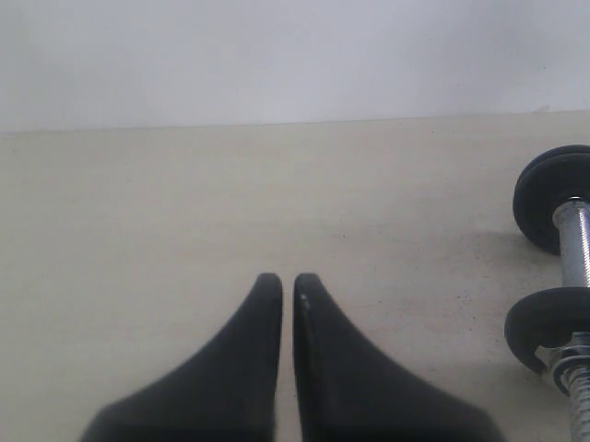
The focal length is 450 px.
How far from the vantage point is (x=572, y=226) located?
0.357 m

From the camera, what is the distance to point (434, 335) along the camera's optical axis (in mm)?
337

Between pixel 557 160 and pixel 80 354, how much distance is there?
40.6 cm

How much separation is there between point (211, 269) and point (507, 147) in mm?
405

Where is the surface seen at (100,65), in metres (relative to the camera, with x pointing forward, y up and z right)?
(0.617, 0.182, -0.259)

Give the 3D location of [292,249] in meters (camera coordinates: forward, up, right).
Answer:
(0.429, -0.046, 0.000)

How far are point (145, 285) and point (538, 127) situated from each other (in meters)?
0.543

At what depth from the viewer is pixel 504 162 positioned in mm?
547

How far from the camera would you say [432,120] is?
66.2cm

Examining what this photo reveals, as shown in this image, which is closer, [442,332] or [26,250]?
[442,332]

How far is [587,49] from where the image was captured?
60.2 centimetres

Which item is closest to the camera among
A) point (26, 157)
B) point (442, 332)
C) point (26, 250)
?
point (442, 332)

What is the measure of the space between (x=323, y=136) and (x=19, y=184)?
39.1 centimetres

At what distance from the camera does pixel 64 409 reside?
0.994 ft

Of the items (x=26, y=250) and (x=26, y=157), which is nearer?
(x=26, y=250)

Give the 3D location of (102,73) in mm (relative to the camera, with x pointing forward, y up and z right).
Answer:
(623, 174, -259)

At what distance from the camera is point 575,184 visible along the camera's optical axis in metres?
0.379

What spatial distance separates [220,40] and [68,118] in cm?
25.7

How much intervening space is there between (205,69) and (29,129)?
28.5cm

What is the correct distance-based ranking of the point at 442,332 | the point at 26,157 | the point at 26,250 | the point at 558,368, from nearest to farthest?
1. the point at 558,368
2. the point at 442,332
3. the point at 26,250
4. the point at 26,157

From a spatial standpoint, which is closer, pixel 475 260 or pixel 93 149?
pixel 475 260

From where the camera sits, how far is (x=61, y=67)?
61.9 cm

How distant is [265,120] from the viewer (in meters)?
0.670
